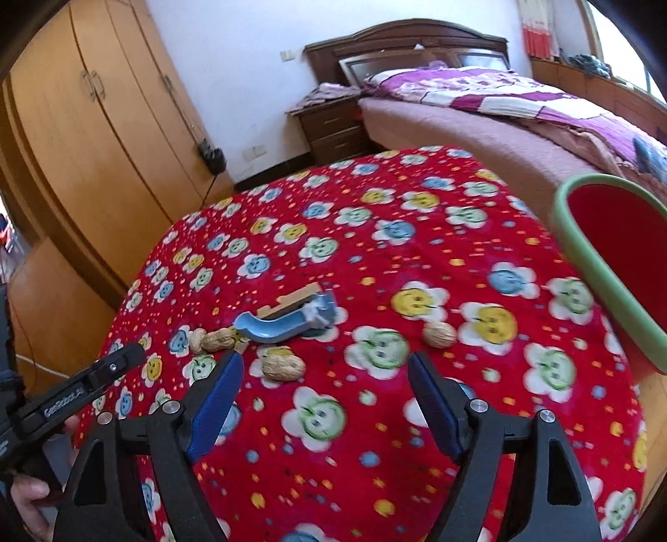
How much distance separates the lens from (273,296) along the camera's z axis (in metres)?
0.220

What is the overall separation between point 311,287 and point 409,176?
200mm

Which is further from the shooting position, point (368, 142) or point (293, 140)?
point (293, 140)

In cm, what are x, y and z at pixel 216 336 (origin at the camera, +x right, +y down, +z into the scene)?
(-9.0, 4.1, 19.4)

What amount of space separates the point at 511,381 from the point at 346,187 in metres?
0.285

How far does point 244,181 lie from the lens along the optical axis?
1872 mm

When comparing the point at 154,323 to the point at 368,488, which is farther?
the point at 154,323

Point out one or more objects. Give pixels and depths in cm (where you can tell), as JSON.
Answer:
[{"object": "red bin", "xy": [617, 250]}, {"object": "dark nightstand", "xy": [334, 125], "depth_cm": 145.0}, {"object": "wooden wardrobe", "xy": [104, 125]}, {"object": "flat tan wooden strip", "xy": [292, 301], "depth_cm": 19.4}, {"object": "red flowered blanket", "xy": [375, 259], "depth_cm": 21.2}, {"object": "bed", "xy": [480, 109], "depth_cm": 70.7}]

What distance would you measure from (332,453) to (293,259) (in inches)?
7.03

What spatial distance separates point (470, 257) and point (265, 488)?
214mm

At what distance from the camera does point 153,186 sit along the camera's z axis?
2.396 ft

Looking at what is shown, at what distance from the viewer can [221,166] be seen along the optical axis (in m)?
1.423

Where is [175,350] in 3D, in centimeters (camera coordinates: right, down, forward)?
(-14.9, 6.3, 21.4)

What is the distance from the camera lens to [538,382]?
0.335ft

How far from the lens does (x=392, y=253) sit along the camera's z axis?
0.208 meters

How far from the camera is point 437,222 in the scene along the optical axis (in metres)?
0.218

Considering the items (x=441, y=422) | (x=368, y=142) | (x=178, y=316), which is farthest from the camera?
(x=368, y=142)

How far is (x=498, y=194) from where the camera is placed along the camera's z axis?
0.699 feet
